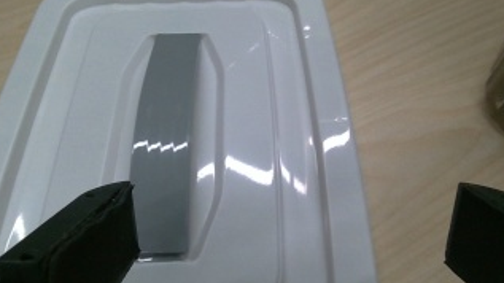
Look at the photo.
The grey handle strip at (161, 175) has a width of 2.5 cm.
